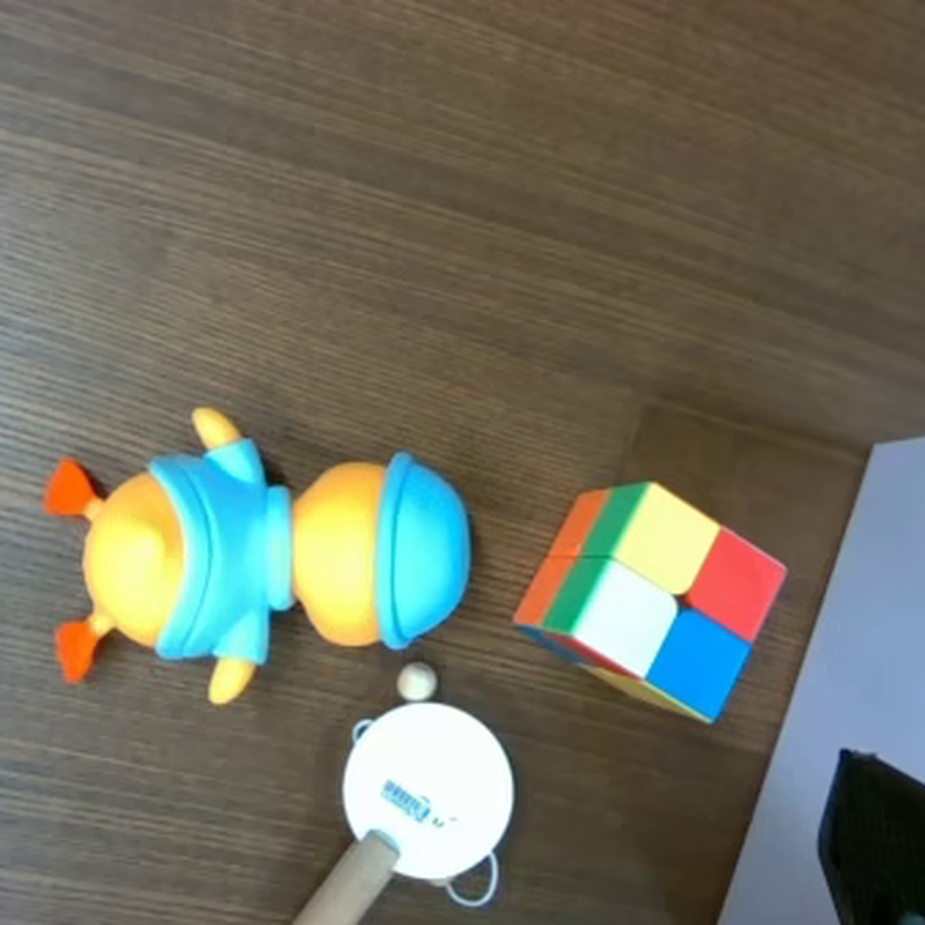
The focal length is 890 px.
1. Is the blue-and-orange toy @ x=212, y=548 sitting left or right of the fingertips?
left
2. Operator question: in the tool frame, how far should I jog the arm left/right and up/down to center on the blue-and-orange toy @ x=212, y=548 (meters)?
0.047 metres to the left; 0.041 metres down
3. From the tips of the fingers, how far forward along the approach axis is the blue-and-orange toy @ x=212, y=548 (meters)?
0.122 metres
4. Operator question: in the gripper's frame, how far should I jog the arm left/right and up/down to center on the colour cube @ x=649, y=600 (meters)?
0.068 metres to the right; 0.063 metres down
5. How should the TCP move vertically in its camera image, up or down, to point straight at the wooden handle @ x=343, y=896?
down
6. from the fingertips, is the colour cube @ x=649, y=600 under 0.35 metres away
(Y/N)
Y
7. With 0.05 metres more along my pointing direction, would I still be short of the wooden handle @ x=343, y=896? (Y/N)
Y
